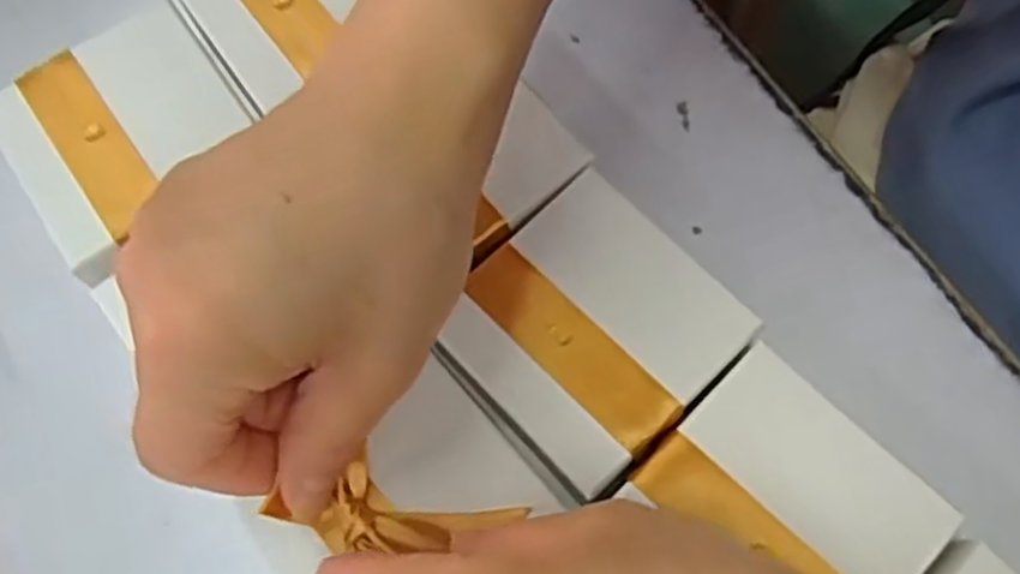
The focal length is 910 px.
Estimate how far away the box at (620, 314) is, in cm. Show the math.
Edge pixels: (504, 410), (679, 246)
Actual size ≈ 7.1 cm
Size in pixels = sqrt((679 - 504)^2 + (410 - 246)^2) = 240 px
Distance = focal length * actual size / size in pixels = 910 * 7.1 / 240 = 26.9 cm
